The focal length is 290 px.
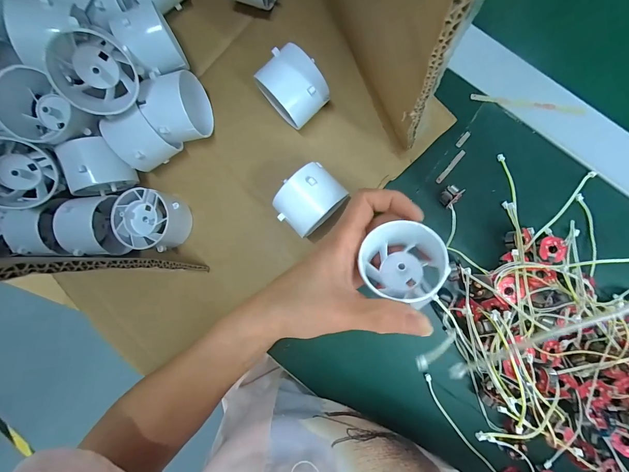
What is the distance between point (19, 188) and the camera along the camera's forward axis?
22.0 centimetres

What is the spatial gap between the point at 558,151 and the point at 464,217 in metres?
0.091

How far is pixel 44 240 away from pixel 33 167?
56 mm

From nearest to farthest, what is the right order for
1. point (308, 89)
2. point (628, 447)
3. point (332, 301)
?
point (332, 301), point (308, 89), point (628, 447)

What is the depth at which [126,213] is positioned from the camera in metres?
0.232

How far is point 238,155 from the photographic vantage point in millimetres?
258

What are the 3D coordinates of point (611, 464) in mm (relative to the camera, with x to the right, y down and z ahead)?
(233, 179, 230)

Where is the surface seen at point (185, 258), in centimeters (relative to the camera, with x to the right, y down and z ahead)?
(-11.4, 2.0, 26.2)

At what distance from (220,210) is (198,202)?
0.84 inches

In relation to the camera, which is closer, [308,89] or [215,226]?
[308,89]

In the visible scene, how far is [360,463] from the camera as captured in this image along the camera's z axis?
179 mm

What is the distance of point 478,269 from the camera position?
0.788 feet

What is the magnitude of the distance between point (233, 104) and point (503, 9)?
45.4cm

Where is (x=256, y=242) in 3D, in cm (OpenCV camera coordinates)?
(-5.1, 0.6, 26.0)

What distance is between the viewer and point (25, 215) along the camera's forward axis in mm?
225

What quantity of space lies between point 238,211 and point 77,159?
0.124 m

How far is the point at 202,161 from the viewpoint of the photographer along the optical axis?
260 millimetres

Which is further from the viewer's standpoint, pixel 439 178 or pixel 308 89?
pixel 439 178

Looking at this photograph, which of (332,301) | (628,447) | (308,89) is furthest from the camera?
(628,447)

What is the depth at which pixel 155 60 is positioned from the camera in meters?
0.226

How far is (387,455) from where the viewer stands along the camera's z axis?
19.2 cm

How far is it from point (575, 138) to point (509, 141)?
0.049 metres
